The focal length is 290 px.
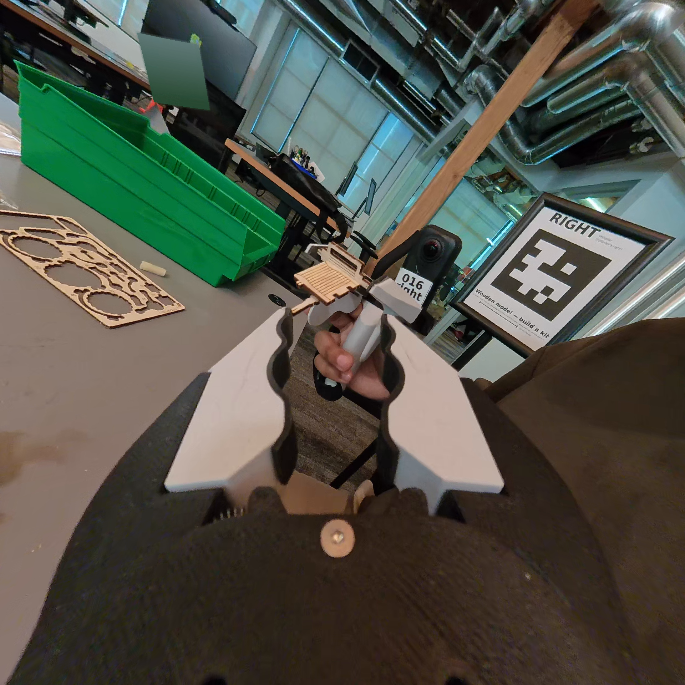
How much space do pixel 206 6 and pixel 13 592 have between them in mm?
6984

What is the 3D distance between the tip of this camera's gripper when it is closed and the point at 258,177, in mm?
1628

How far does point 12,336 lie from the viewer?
0.195 metres

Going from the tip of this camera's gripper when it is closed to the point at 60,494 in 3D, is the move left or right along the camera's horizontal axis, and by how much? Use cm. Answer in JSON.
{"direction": "left", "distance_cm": 14.7}

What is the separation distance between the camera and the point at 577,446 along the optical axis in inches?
8.61

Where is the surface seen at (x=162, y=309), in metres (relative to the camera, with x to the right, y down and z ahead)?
(-0.188, -0.034, 0.299)

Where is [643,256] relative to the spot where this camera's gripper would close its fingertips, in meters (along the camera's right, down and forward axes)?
(0.554, -0.143, 0.376)

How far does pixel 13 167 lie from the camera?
0.335 metres

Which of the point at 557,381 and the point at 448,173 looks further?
the point at 448,173

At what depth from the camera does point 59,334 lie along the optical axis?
215mm

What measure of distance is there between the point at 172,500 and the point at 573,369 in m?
0.337

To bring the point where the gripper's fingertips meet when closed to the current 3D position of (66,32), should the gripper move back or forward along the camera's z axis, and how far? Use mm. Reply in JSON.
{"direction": "forward", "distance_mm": 1428}

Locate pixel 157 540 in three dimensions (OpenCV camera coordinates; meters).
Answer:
(-0.034, 0.037, 0.053)

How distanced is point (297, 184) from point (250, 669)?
1.680 metres

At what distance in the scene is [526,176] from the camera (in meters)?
3.612

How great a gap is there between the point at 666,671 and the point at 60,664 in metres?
0.223

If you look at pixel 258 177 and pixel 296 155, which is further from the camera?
pixel 296 155

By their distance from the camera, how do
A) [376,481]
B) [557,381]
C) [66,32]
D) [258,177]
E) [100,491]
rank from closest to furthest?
[100,491] → [557,381] → [376,481] → [258,177] → [66,32]

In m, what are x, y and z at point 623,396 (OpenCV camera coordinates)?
(0.220, 0.042, 0.226)

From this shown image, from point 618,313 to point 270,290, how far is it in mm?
2976

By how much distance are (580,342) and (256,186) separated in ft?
5.914

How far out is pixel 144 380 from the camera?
0.229m

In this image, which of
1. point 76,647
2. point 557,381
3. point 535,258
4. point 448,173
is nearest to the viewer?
point 76,647

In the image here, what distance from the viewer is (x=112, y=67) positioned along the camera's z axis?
1.796m

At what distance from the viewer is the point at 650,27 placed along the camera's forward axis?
1476 mm

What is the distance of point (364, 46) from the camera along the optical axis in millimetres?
4914
